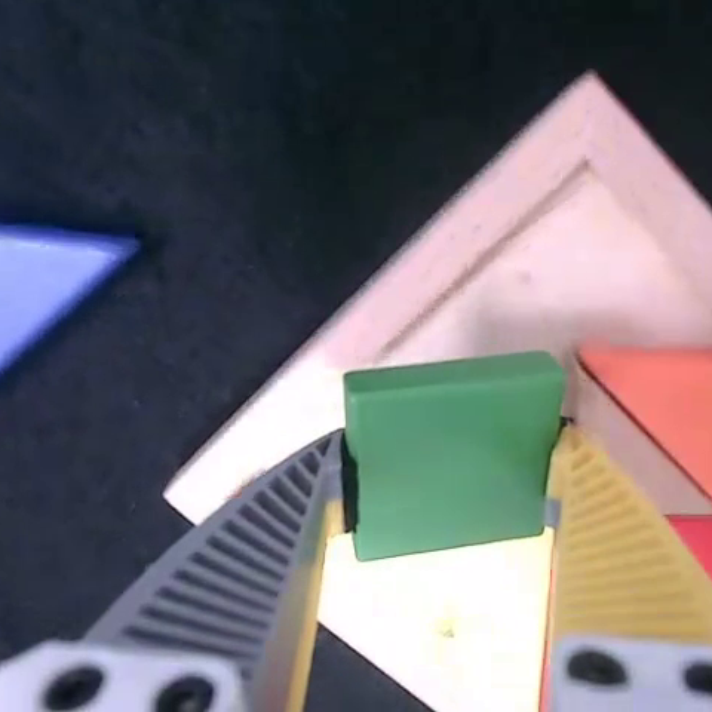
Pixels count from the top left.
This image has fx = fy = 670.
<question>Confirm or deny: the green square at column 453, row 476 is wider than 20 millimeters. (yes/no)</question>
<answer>yes</answer>
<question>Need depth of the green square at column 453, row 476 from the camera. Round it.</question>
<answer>about 12 centimeters</answer>
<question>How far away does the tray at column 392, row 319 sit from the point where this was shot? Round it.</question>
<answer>about 13 centimeters</answer>
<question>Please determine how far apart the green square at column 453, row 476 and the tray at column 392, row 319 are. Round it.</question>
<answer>about 3 centimeters</answer>
